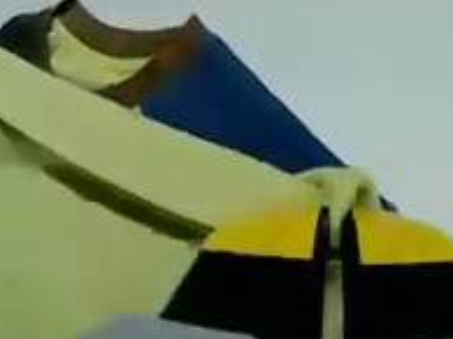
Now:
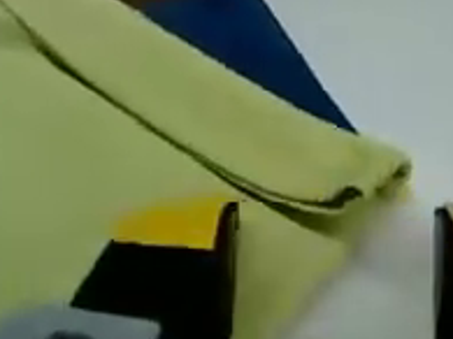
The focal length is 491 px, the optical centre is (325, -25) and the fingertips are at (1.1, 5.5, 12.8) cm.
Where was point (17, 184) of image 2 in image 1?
[75, 290]
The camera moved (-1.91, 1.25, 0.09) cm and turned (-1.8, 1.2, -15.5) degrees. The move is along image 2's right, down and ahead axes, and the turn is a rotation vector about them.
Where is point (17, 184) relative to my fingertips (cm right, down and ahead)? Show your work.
Same point in image 1: (75, 290)
Lens distortion: too large to triangulate
Estimated depth ≈ 14.0 cm
Right of the camera ≈ -11.2 cm
Down from the camera ≈ 7.6 cm
From the fingertips = (right, down, depth) - fingertips = (-11.2, 7.6, 14.0) - (1.1, 5.5, 12.8) = (-12.3, 2.1, 1.2) cm
Between the fingers? no
